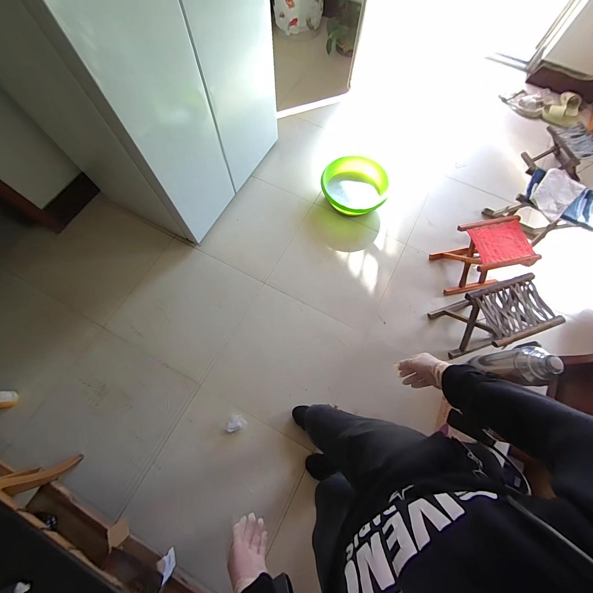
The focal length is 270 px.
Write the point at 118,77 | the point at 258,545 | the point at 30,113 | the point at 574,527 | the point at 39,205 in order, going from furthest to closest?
the point at 118,77, the point at 39,205, the point at 30,113, the point at 258,545, the point at 574,527

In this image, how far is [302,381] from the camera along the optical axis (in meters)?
1.329

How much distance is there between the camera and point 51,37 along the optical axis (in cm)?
64.6

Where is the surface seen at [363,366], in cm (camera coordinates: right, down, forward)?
(34.5, 35.8, 135.9)

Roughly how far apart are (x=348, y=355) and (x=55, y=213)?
185.9 centimetres

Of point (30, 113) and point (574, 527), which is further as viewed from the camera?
point (30, 113)

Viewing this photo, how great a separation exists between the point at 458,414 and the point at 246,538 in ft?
1.710

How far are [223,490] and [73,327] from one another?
3.637 ft

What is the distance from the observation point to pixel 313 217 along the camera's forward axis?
1.622 meters

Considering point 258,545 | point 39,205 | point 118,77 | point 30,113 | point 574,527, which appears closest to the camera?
point 574,527

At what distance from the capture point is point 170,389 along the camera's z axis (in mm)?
1316

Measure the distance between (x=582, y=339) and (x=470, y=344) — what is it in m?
0.710

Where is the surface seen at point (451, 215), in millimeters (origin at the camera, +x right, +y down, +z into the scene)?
(981, -515, 1683)

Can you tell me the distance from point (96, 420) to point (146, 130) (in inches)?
77.30

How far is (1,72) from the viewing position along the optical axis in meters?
1.052

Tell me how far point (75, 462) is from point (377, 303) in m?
1.586

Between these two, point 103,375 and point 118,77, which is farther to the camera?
point 118,77

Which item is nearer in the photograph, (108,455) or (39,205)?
(108,455)

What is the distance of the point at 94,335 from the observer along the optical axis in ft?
4.510

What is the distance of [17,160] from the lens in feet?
4.179

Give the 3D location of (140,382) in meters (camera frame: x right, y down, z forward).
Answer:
(-0.787, 0.432, 1.337)

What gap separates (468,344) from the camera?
4.504ft

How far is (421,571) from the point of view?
19.9 centimetres
